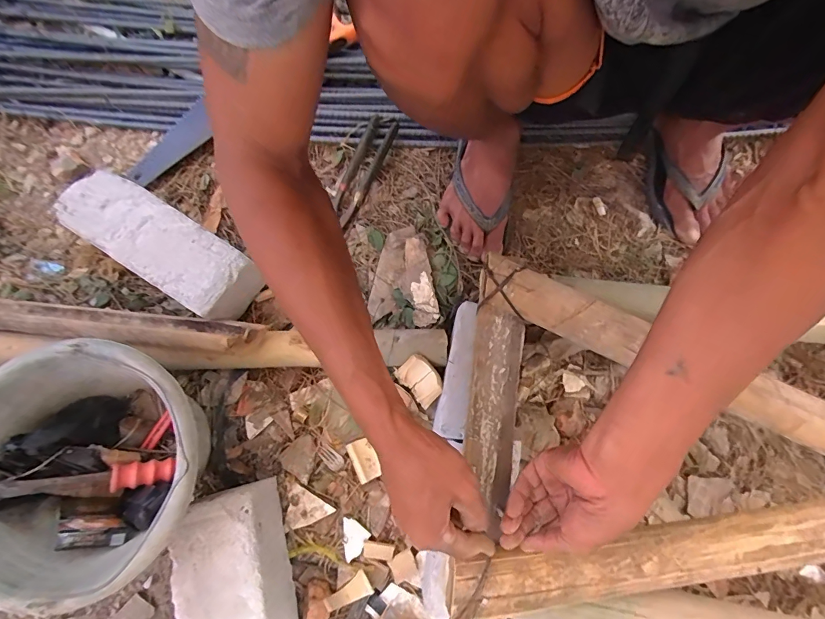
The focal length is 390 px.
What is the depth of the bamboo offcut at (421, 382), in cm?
55.9
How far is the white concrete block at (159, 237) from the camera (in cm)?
56.7
